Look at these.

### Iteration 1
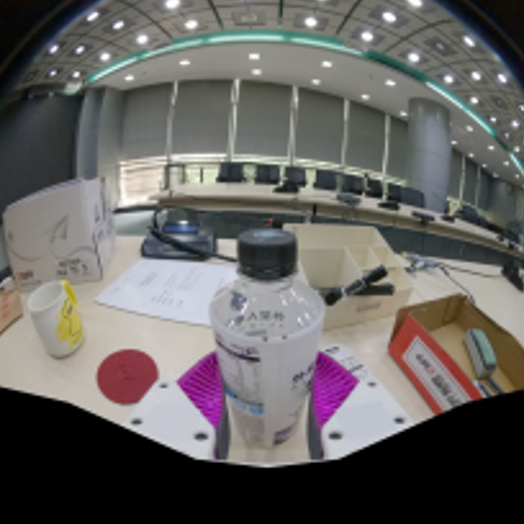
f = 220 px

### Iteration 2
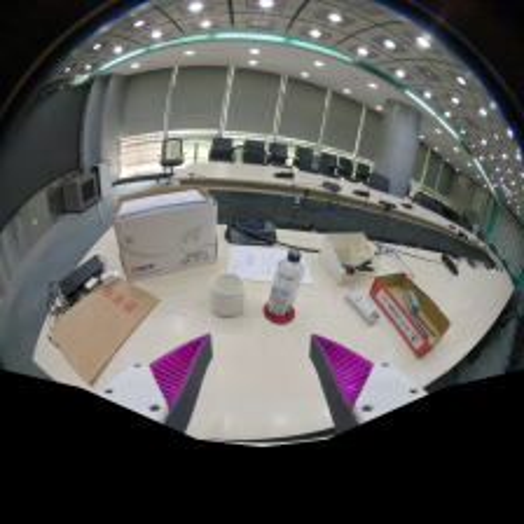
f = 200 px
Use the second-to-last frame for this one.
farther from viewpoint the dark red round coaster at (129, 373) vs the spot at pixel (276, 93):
The spot at pixel (276, 93).
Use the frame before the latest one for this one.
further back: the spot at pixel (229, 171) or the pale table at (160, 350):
The spot at pixel (229, 171).
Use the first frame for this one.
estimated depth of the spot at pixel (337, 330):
0.33 m.
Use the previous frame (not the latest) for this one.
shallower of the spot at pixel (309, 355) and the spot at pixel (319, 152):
The spot at pixel (309, 355).
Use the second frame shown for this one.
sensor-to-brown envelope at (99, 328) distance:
0.39 m.
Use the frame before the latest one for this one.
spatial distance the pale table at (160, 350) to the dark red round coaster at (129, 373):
0.06 m.
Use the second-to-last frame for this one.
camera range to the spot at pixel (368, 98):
3.65 m.
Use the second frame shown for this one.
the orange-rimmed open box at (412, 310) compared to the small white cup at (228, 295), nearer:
The small white cup.
